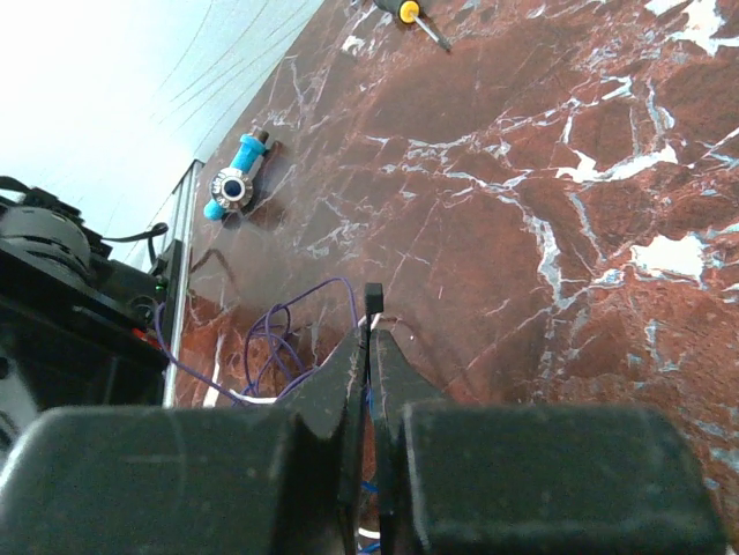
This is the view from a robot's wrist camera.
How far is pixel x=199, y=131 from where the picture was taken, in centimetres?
About 70.1 centimetres.

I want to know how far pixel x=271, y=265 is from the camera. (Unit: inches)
13.4 inches from the camera.

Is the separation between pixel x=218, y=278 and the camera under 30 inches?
yes

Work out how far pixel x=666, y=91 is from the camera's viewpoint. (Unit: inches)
I'd say 6.3 inches.

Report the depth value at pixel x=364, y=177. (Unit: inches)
It's about 11.6 inches away.

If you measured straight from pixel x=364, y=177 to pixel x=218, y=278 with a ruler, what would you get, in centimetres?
approx 19.4 centimetres

